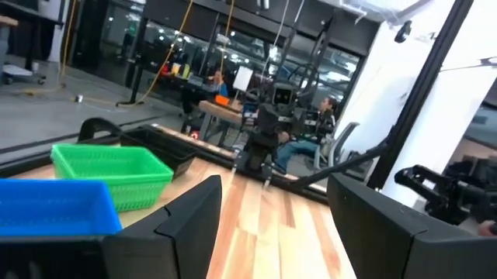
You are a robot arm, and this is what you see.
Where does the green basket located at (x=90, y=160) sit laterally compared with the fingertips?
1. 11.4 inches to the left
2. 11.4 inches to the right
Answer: 1
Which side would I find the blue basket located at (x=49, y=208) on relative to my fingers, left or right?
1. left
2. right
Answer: 1
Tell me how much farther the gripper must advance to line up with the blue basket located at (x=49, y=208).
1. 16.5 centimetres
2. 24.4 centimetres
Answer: 1
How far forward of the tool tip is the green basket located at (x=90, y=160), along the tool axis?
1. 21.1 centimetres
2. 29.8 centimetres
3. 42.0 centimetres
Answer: 2
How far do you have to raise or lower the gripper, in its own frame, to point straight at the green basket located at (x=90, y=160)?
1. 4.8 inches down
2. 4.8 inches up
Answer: 1
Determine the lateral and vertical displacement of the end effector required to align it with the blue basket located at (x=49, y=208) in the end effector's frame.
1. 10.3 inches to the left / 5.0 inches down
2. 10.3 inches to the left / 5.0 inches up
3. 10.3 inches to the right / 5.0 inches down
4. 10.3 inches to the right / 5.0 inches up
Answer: 1
